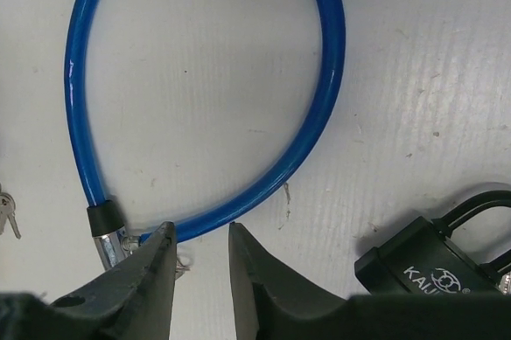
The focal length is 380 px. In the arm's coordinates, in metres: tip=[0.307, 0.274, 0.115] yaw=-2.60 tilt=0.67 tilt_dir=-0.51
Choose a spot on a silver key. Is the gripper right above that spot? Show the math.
Silver key: pixel (5, 203)
Where the gripper would land: (261, 168)
Offset right in the picture ~ -0.230 m
Offset up in the picture ~ -0.055 m
Picture right, in the arm's axes = (cos(yaw), sin(yaw)) = (cos(-2.60), sin(-2.60)) = (-0.857, -0.516)
Picture up, in the arm's axes = (-sin(yaw), cos(yaw)) = (0.516, -0.857)
Move = offset right * picture right + offset up * picture up = -0.230 * (-0.857, -0.516) + (-0.055) * (0.516, -0.857) = (0.169, 0.166) m
Goal = tip + move = (0.307, 0.274) + (0.169, 0.166) = (0.476, 0.440) m
Distance to move = sqrt(0.169**2 + 0.166**2) = 0.237 m
Lined up (within 0.02 m)? 0.237 >= 0.02, so no
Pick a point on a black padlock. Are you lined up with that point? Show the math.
Black padlock: pixel (417, 265)
Where the gripper would land: (261, 168)
Offset right in the picture ~ 0.090 m
Offset up in the picture ~ -0.038 m
Picture right, in the arm's axes = (cos(yaw), sin(yaw)) = (cos(-2.60), sin(-2.60)) = (-0.857, -0.516)
Picture up, in the arm's axes = (-sin(yaw), cos(yaw)) = (0.516, -0.857)
Move = offset right * picture right + offset up * picture up = 0.090 * (-0.857, -0.516) + (-0.038) * (0.516, -0.857) = (-0.097, -0.014) m
Goal = tip + move = (0.307, 0.274) + (-0.097, -0.014) = (0.210, 0.260) m
Distance to move = sqrt((-0.097)**2 + (-0.014)**2) = 0.098 m
Lined up (within 0.02 m)? 0.098 >= 0.02, so no
